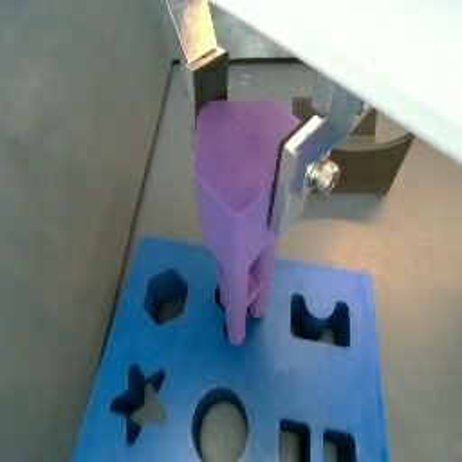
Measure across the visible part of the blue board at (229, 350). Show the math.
Physical size ≈ 23.1 cm
Opposite edges: (105, 350), (376, 350)
Size in the image = 376 − 105 = 271 px
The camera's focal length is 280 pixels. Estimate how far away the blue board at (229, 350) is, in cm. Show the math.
Depth = focal length × physical size ÷ size in the image = 280 × 23.1 ÷ 271 = 23.9 cm
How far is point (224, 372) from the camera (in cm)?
23.3
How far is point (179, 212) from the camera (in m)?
0.370
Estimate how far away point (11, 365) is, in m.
0.230
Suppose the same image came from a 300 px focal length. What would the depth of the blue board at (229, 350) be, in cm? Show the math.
Depth = focal length × physical size ÷ size in the image = 300 × 23.1 ÷ 271 = 25.6 cm
